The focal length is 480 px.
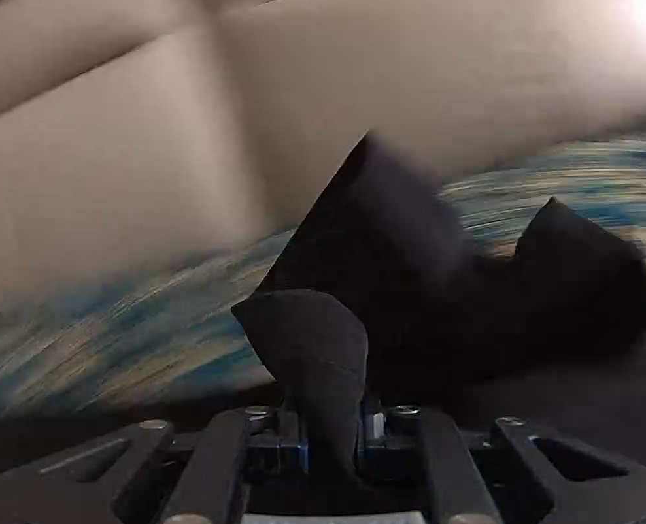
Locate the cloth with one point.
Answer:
(534, 284)

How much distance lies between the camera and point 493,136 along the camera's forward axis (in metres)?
0.472

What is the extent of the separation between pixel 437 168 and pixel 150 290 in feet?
0.969

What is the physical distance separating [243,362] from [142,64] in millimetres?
359

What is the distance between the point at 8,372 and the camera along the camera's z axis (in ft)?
1.057

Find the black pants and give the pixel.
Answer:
(325, 349)

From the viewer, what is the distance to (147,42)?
0.464 metres

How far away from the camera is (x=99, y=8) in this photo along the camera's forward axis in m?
0.443

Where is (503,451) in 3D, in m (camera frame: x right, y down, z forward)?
(0.033, 0.035, 0.080)

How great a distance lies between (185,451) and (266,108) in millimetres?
429

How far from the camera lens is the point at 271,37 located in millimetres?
462

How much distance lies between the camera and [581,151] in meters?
0.431

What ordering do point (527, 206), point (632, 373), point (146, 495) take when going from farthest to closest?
point (527, 206)
point (632, 373)
point (146, 495)

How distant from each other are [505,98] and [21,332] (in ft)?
1.740

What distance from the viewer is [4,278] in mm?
436

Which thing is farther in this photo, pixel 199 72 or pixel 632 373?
pixel 199 72

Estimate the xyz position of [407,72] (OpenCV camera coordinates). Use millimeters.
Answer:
(83, -187, 456)

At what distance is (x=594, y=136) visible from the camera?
486mm

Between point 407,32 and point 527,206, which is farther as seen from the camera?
point 407,32
